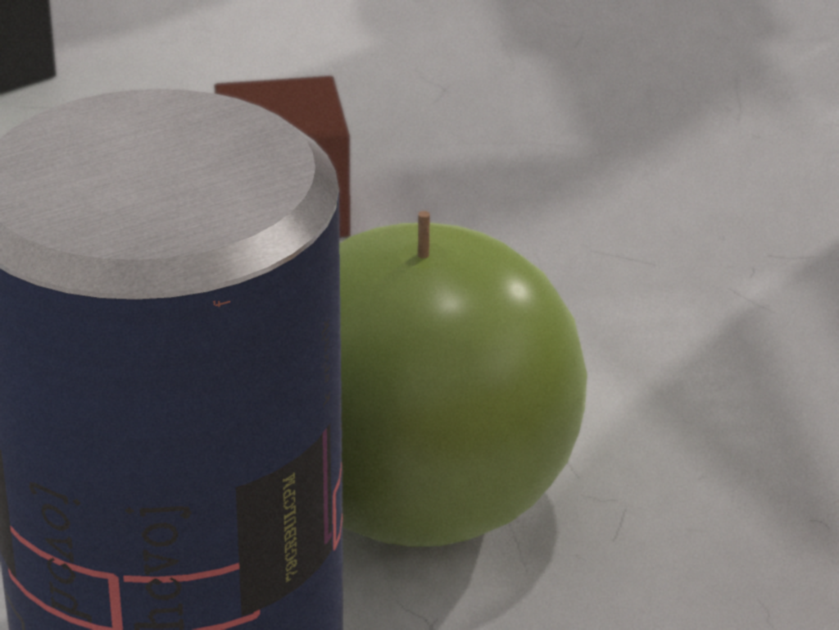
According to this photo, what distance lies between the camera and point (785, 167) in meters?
0.63

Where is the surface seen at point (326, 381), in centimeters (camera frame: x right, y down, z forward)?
(-1.7, 1.2, 39.5)

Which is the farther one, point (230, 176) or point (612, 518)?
point (612, 518)

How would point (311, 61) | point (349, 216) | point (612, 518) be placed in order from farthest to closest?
1. point (311, 61)
2. point (349, 216)
3. point (612, 518)

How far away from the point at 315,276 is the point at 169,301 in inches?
1.17

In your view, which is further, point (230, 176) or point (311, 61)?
point (311, 61)

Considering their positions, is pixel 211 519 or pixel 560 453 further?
pixel 560 453

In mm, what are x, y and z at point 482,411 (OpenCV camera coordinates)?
(13, 20, 450)

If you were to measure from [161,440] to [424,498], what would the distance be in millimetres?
93

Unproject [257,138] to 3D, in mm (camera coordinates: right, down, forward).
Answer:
(-29, -31, 393)

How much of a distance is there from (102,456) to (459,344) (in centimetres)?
9.7

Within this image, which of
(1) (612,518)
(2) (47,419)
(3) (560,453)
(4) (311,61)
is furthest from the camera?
(4) (311,61)

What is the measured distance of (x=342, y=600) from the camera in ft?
1.44

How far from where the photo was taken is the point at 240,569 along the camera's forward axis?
397 mm

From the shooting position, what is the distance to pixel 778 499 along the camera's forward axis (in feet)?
1.66

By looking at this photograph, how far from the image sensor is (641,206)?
60.9cm

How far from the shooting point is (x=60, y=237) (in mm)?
365

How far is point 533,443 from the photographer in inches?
18.05

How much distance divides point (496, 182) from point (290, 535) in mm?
235

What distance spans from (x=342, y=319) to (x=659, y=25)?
0.909 feet

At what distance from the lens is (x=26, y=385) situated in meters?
0.38

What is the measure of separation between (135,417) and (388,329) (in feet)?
0.29

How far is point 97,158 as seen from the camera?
386 millimetres
